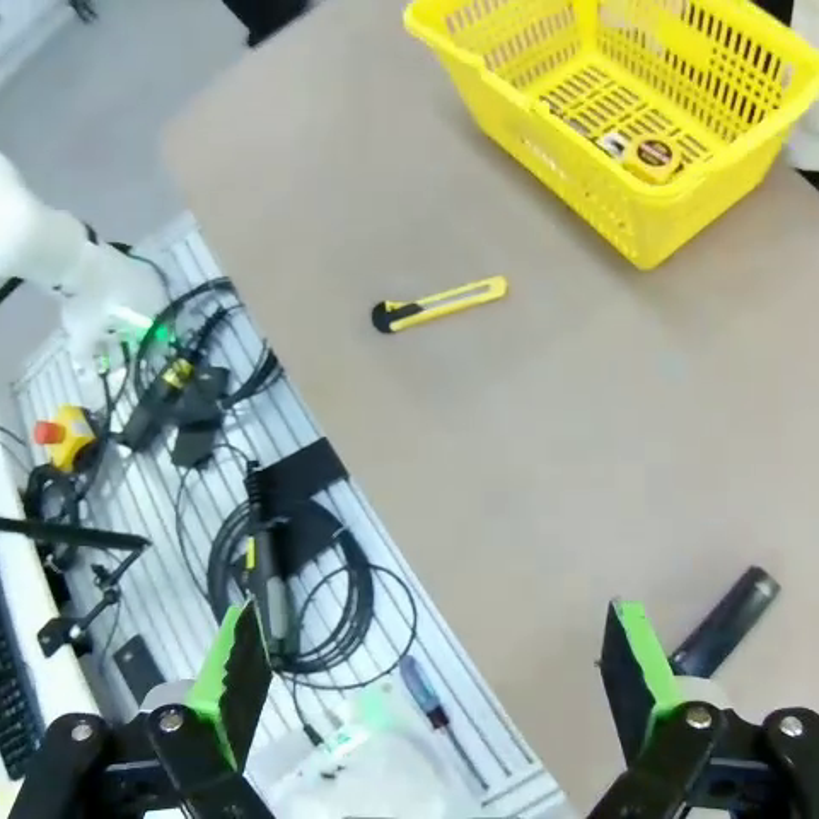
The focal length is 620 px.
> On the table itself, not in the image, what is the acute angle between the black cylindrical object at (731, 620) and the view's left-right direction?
About 43 degrees
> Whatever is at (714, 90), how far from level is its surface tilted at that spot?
About 83 degrees
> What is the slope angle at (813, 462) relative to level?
About 0 degrees
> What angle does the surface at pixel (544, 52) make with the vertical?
About 8 degrees
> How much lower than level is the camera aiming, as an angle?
About 66 degrees
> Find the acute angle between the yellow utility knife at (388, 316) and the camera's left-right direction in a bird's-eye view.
About 7 degrees
